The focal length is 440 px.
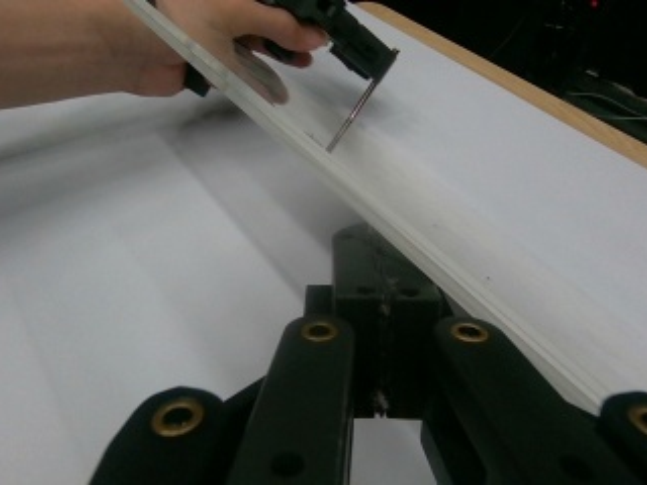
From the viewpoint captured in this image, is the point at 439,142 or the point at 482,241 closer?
the point at 482,241

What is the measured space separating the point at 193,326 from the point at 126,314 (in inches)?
1.39

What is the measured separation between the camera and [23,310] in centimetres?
22.3

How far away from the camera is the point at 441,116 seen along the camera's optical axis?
401 millimetres

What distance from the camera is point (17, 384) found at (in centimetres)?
19.8

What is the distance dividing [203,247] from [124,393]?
3.69 inches

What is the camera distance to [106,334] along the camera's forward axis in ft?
0.719

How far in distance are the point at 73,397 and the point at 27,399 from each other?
1.9 centimetres

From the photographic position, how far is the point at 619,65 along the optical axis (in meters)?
1.875

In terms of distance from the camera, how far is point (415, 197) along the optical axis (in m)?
0.318

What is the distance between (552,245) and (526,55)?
1.404m

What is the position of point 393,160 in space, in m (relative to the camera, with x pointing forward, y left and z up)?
(0.346, -0.055, 0.064)

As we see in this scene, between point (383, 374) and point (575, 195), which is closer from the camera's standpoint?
point (383, 374)

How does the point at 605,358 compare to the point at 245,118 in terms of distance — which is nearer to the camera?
the point at 605,358

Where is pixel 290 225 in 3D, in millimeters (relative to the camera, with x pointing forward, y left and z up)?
(285, 22, 11)

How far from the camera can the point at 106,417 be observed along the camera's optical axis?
192 millimetres

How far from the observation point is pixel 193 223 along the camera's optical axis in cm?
27.7

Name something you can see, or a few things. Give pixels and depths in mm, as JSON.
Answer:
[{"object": "pin", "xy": [352, 114], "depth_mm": 375}, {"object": "plate", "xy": [464, 251], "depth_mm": 285}]
